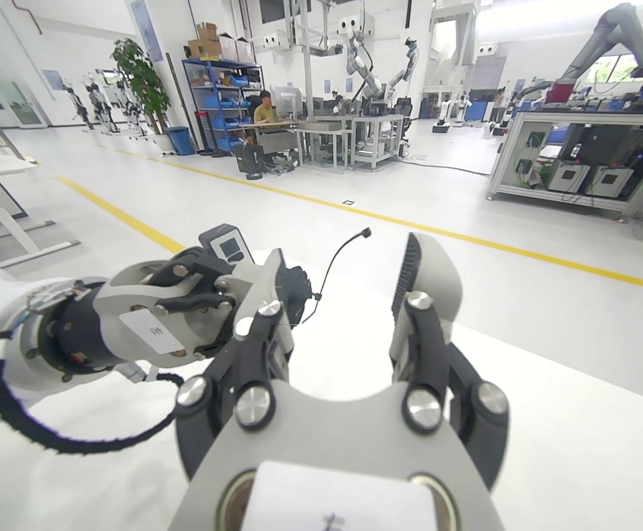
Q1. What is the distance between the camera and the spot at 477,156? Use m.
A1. Around 4.30 m.

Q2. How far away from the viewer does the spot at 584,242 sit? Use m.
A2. Around 1.89 m.

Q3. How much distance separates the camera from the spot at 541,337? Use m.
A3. Around 1.16 m.

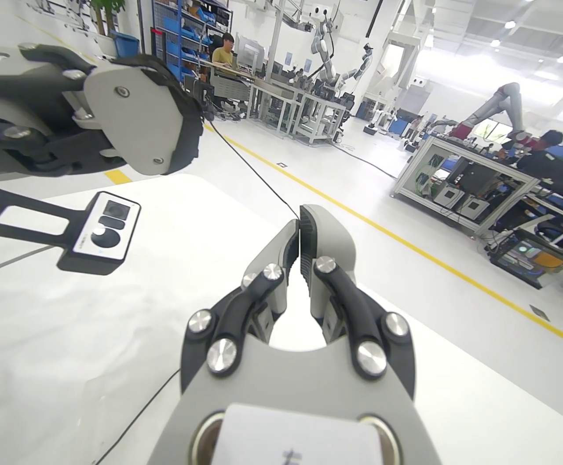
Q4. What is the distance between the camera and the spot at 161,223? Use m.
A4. Around 0.38 m.

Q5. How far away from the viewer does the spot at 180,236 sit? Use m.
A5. Around 0.37 m.

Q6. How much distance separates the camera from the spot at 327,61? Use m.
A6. Around 3.13 m.

